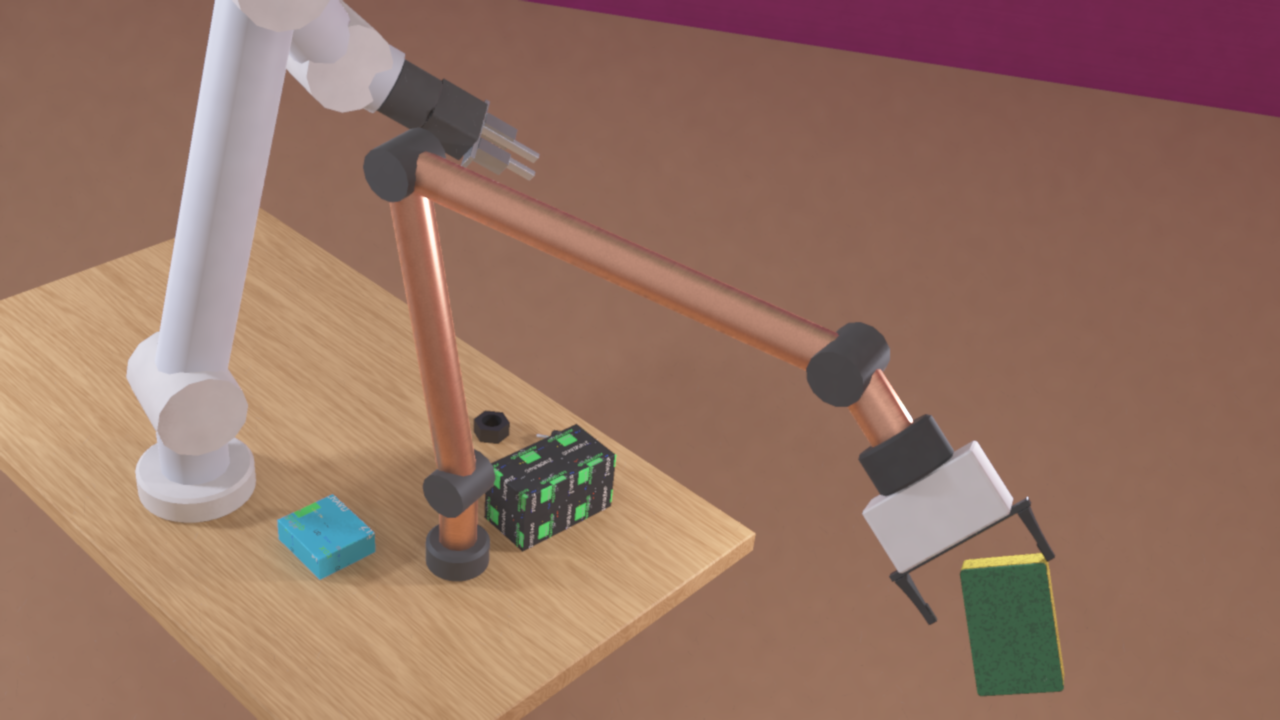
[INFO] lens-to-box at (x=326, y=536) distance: 1.5 m
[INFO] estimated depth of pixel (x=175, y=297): 1.5 m
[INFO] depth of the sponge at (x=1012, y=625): 1.2 m
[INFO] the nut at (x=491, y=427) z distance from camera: 1.7 m
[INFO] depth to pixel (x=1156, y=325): 3.3 m
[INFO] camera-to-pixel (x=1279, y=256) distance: 3.6 m
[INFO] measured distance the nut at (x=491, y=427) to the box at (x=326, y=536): 0.3 m
